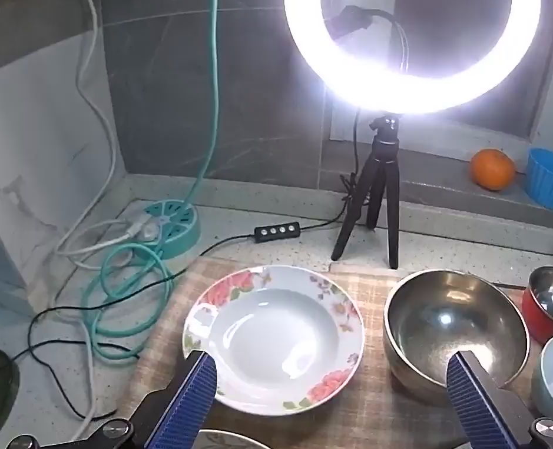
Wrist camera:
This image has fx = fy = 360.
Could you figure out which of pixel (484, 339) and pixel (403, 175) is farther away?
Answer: Looks like pixel (403, 175).
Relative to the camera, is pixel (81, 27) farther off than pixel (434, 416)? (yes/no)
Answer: yes
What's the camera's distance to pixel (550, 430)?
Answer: Approximately 5.6 cm.
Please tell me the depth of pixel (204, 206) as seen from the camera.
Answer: Somewhere near 62.6 cm.
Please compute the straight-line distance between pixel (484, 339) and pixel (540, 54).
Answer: Around 51.0 cm, point to point.
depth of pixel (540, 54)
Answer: The depth is 45.8 cm.
